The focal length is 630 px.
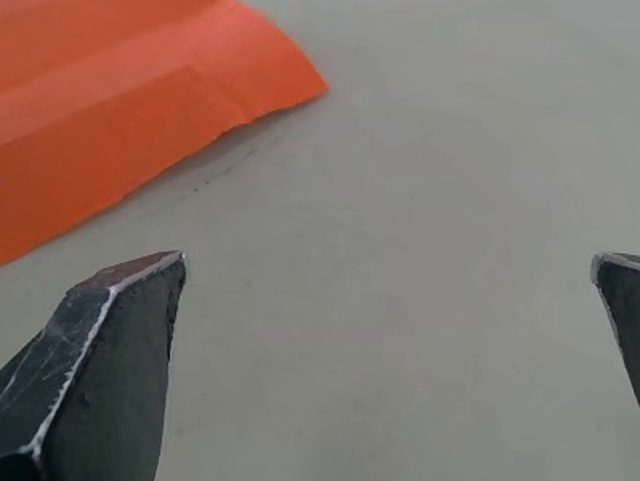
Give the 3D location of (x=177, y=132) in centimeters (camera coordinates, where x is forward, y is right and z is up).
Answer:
(22.2, -5.0, 3.8)

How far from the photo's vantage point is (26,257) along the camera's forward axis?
0.199m

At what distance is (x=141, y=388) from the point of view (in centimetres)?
8.2

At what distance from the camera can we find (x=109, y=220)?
0.206 m

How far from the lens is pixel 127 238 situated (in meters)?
0.202

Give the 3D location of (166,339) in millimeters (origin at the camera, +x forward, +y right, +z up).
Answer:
(96, -23, -15)

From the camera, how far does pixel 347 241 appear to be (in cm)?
19.7

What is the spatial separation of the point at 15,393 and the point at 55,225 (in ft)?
0.493

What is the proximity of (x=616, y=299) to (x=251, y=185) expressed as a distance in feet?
0.447

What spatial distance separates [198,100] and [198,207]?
0.047 m

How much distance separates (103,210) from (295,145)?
0.068 meters

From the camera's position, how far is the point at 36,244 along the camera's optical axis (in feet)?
0.657

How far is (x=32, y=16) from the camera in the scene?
0.264 m

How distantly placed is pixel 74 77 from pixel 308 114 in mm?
93

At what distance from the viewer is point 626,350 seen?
0.095 meters

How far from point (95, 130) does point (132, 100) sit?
18mm

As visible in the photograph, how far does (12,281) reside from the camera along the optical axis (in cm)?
19.4

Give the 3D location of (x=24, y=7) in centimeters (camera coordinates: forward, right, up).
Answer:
(26.8, -12.7, 10.0)
